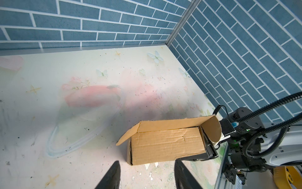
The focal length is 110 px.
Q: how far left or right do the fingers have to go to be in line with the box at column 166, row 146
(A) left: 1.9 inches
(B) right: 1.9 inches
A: B
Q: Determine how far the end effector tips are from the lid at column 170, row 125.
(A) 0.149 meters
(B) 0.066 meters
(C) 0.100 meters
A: A
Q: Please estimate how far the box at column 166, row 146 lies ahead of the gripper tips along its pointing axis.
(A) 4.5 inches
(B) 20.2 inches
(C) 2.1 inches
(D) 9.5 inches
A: A
